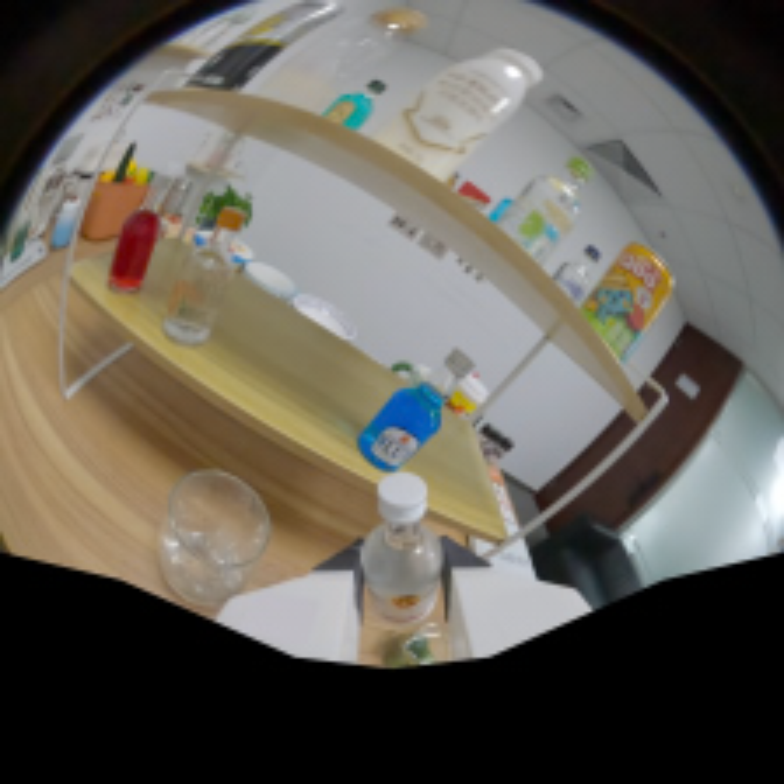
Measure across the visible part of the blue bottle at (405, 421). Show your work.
Physical size ≈ 9.7 cm
Edge pixels: (368, 459), (467, 360)
Apparent size = sqrt((467 - 368)^2 + (459 - 360)^2) = 140 px
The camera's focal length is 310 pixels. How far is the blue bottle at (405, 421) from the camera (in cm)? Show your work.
Distance = focal length * physical size / apparent size = 310 * 9.7 / 140 = 21.5 cm
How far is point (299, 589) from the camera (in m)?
0.076
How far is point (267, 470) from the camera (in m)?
0.342
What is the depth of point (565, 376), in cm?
220.5
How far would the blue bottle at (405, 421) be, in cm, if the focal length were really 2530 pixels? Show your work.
Distance = focal length * physical size / apparent size = 2530 * 9.7 / 140 = 175.3 cm
